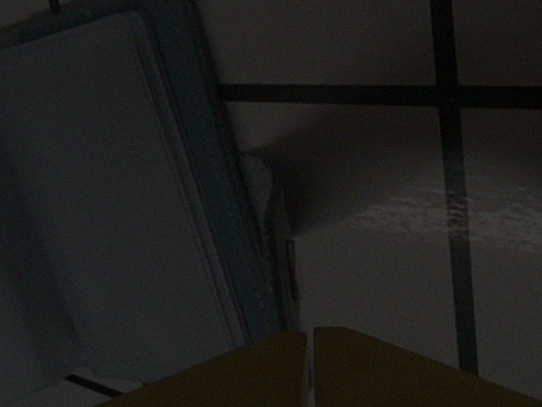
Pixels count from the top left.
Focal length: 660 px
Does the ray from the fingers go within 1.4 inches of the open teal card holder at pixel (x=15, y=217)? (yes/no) no
